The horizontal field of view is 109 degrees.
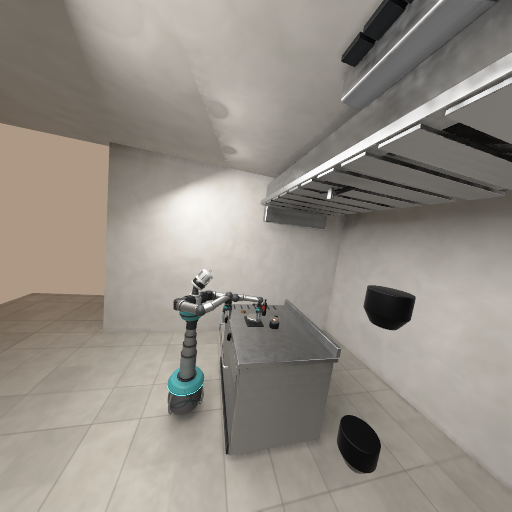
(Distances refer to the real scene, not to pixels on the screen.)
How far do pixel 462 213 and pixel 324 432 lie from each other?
2.856 metres

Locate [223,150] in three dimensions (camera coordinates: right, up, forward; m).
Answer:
(-0.454, 1.473, 2.513)

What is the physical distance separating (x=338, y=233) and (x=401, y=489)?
3.451 metres

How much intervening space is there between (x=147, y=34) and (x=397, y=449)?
394.4 cm

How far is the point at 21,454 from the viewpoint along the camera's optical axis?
1418 millimetres

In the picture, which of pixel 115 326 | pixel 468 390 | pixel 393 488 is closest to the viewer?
pixel 393 488

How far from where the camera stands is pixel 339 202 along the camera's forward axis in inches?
89.77

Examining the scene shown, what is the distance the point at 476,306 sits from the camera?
1.883 m

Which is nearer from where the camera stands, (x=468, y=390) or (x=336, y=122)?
(x=336, y=122)

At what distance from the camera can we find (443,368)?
2.089 metres

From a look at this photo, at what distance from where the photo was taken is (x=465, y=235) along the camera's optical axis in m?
2.016

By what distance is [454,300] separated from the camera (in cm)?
205.3

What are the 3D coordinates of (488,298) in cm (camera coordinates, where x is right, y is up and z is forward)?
(233.7, -42.7, 180.9)

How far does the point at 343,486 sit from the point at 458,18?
9.603ft

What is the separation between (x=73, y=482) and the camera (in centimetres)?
130.6

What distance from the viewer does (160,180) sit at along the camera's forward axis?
9.653 ft

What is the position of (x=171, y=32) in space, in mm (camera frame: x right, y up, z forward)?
(-498, 1316, 1060)

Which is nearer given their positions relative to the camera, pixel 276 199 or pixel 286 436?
pixel 286 436

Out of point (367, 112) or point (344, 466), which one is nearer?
point (367, 112)

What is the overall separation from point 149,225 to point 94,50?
82.03 inches

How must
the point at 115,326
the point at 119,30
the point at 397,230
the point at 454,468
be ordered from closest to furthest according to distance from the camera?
the point at 119,30
the point at 454,468
the point at 397,230
the point at 115,326

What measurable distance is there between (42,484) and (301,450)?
6.549ft

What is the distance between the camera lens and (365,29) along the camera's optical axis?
2.961 feet
